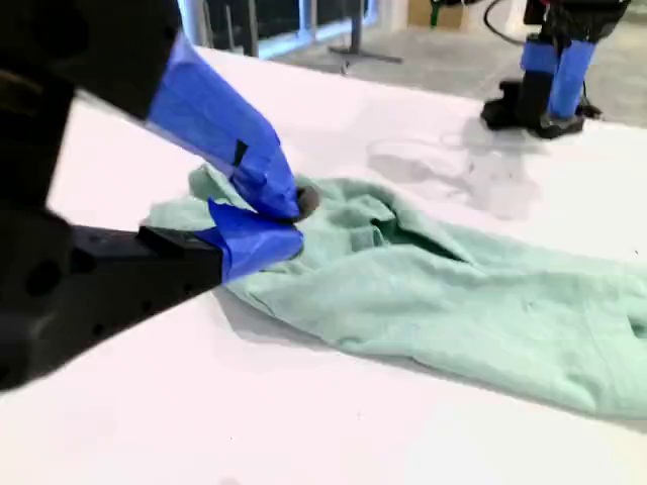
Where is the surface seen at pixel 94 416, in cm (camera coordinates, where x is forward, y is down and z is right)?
(17.6, 7.9, -9.9)

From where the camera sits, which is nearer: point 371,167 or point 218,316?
point 218,316

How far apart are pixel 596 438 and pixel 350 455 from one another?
0.09 meters

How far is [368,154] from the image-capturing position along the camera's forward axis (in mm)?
354

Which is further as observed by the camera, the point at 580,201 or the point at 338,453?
the point at 580,201

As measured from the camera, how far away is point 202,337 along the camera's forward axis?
0.20m

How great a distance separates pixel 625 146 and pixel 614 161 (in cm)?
3.4

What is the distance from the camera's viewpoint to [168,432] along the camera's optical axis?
171 millimetres

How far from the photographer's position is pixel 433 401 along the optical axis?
0.591ft

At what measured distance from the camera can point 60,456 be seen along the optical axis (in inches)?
6.47

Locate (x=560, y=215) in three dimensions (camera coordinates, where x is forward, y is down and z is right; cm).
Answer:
(28.6, -1.3, 13.9)

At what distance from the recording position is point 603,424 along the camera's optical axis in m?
0.17

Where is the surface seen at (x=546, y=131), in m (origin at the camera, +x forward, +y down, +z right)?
(0.372, -0.095, 0.169)

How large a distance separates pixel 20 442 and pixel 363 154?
0.917 ft

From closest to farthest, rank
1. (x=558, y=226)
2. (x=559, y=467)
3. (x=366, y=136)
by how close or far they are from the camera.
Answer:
(x=559, y=467) < (x=558, y=226) < (x=366, y=136)

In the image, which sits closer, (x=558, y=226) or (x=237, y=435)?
(x=237, y=435)

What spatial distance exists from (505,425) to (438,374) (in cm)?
3.2

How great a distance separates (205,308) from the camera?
0.22 metres

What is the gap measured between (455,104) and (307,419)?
0.37m

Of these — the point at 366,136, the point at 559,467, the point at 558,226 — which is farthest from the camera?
the point at 366,136

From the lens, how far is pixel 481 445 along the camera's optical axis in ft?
0.55

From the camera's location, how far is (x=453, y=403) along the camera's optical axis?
0.18 metres

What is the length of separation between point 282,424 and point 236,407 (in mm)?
21
